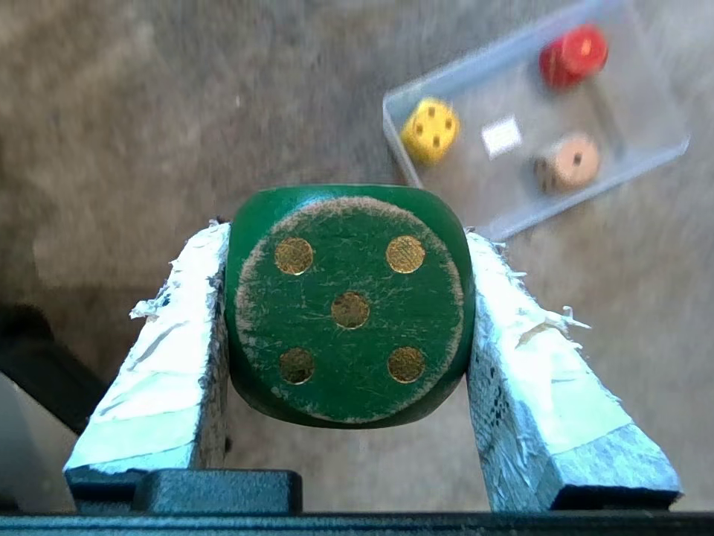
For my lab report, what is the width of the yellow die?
Approximately 5.2 cm.

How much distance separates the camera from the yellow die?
Approximately 50.0 cm.

